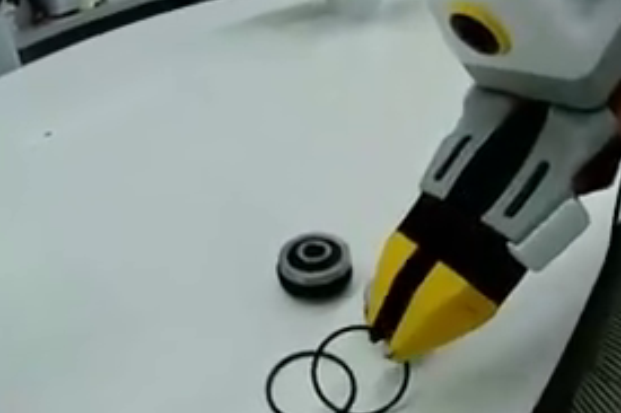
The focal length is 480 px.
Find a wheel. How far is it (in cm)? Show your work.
Pixel: (315, 265)
Edges: (276, 266), (351, 266)
Size in pixels = 351 - 276 = 75 px
Actual size ≈ 4.3 cm
Depth = focal length × actual size / size in pixels = 480 × 4.3 / 75 = 27.5 cm
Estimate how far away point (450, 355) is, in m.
0.24
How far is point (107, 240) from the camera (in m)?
0.32
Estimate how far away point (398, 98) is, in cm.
51.0
